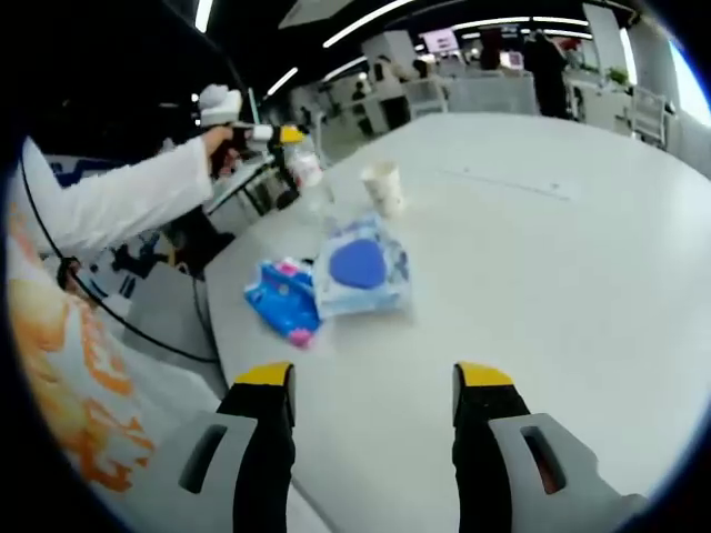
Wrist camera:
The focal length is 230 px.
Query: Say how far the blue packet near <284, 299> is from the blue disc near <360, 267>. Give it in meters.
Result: 0.112 m
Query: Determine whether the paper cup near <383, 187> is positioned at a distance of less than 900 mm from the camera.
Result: yes
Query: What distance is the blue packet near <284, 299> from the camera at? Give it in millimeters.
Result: 302 mm
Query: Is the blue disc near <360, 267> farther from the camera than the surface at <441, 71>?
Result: no
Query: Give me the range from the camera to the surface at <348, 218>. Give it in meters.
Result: 0.470 m
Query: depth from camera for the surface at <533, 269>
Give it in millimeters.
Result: 231 mm
